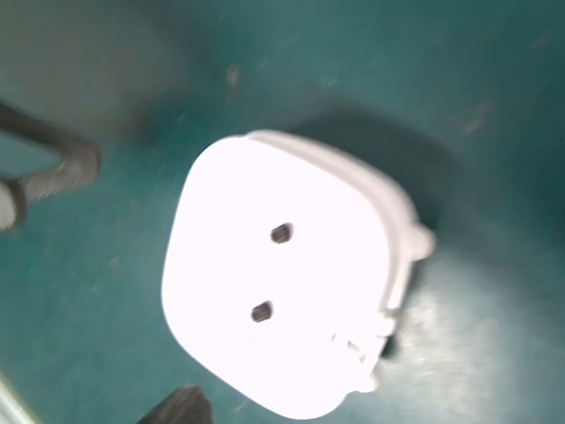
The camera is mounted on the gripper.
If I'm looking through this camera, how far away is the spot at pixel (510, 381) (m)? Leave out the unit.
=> 0.143
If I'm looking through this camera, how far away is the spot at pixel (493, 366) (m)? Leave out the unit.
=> 0.146
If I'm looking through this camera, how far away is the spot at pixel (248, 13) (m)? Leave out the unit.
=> 0.191
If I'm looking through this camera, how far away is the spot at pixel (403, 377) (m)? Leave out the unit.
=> 0.167
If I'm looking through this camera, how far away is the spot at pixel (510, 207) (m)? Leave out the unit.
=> 0.136
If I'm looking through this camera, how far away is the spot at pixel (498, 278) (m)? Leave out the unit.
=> 0.142
